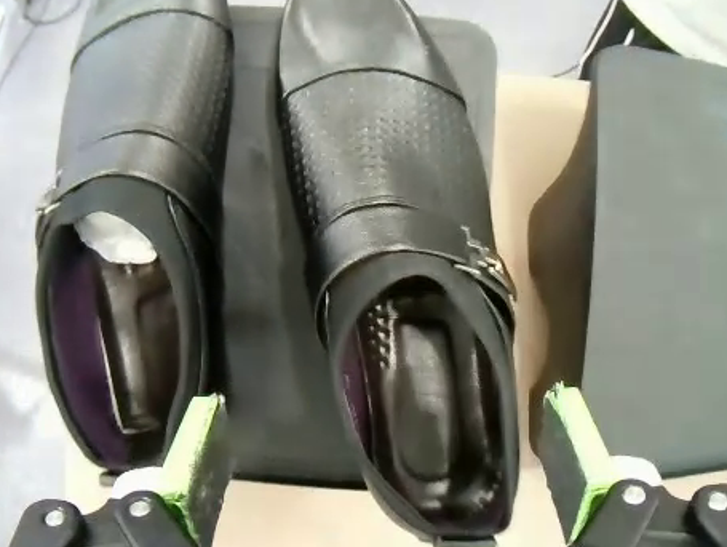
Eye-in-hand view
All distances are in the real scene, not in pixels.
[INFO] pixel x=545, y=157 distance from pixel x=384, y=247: 25.0 centimetres
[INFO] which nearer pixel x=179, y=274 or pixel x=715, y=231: pixel x=179, y=274
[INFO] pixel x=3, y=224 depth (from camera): 126.1 centimetres
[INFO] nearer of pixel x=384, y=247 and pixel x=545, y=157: pixel x=384, y=247
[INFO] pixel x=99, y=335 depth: 25.2 centimetres
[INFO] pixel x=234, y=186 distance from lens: 28.7 centimetres
